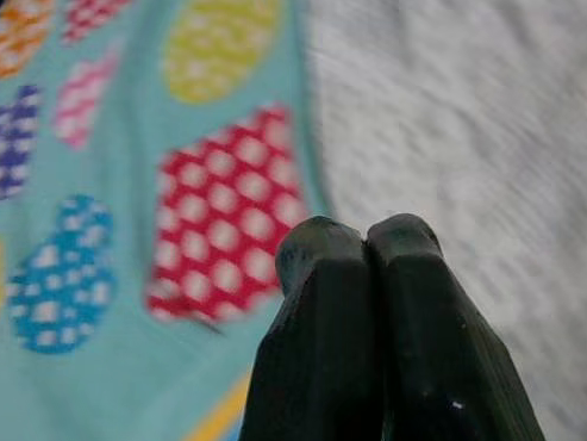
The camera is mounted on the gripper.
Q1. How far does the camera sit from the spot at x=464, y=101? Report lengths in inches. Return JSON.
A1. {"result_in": 11.3}

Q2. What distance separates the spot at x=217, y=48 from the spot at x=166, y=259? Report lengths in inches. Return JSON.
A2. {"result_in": 7.4}

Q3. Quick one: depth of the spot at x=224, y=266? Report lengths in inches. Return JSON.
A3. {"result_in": 13.7}

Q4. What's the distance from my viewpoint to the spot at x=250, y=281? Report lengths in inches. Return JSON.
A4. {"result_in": 13.1}

